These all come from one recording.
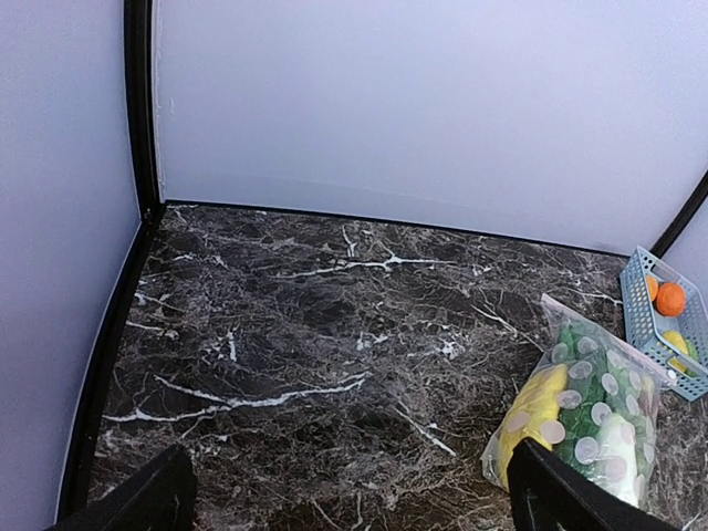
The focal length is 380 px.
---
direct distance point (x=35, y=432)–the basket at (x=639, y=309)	853 millimetres
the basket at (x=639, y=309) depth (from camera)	532 millimetres
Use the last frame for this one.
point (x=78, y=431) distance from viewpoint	296 millimetres
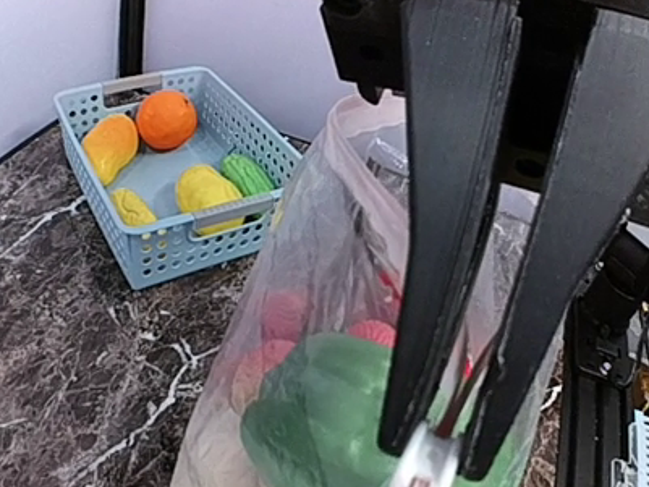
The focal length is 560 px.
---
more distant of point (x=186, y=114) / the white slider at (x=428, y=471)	point (x=186, y=114)
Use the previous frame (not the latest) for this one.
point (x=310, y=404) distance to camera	374 millimetres
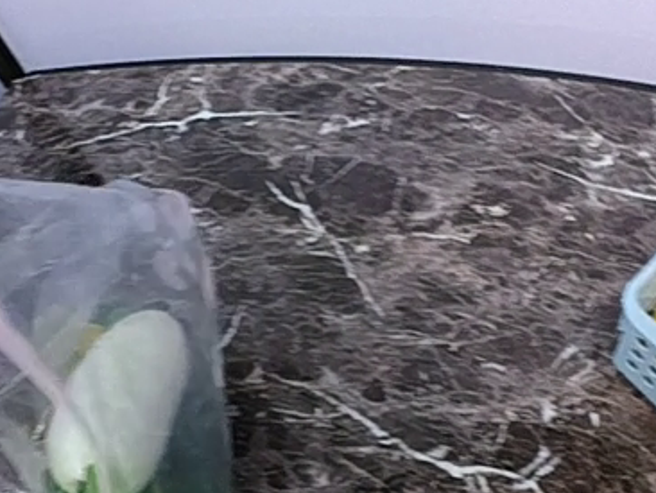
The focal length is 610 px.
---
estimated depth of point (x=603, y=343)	382 millimetres
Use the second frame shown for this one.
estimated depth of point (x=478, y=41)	83 millimetres
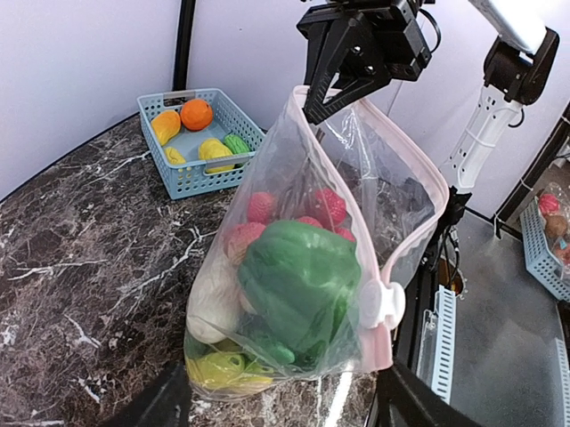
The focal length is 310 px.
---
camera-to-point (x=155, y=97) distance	628 millimetres
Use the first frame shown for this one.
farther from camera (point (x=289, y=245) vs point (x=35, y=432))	point (x=289, y=245)
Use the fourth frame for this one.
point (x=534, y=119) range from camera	528 millimetres
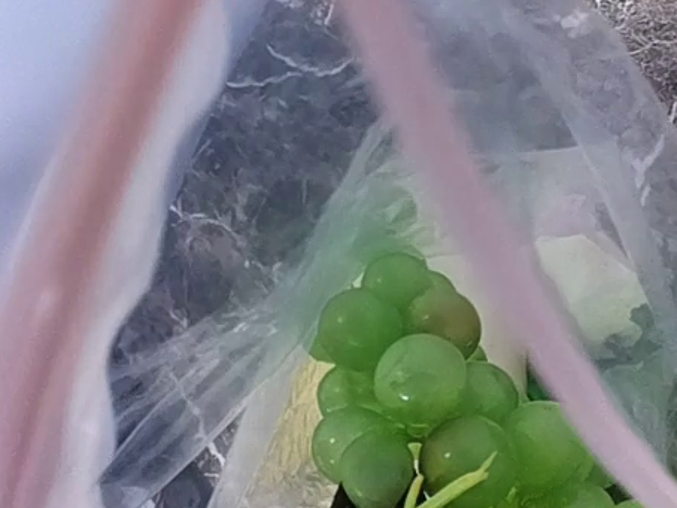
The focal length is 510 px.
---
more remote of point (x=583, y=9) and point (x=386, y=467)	point (x=583, y=9)
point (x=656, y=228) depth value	247 millimetres
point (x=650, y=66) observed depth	252 millimetres
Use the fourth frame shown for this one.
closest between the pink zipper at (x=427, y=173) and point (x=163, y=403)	point (x=163, y=403)
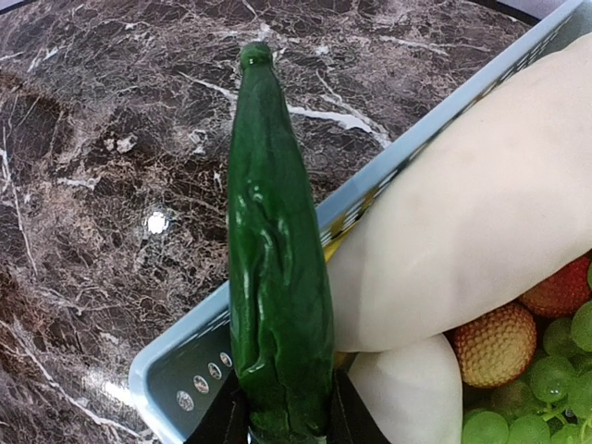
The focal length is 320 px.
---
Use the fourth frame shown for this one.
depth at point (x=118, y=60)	590 millimetres
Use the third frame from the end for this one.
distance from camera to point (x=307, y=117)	215 millimetres
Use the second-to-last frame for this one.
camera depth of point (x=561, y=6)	310 millimetres
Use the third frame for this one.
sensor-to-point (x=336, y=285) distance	450 millimetres
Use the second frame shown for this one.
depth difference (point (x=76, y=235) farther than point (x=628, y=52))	473 millimetres
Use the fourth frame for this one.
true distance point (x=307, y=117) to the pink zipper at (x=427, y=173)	94 millimetres
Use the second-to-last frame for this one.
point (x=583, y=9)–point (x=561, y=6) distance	23 millimetres
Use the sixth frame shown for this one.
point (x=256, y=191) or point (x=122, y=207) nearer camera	point (x=256, y=191)
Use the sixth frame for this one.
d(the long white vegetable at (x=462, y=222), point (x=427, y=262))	14 millimetres
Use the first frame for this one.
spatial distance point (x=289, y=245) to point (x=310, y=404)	240 millimetres
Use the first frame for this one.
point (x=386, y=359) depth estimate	434 millimetres
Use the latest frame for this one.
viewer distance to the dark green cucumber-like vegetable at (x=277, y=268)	66 millimetres
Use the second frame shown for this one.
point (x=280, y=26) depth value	749 millimetres
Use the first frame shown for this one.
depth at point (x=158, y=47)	409 millimetres
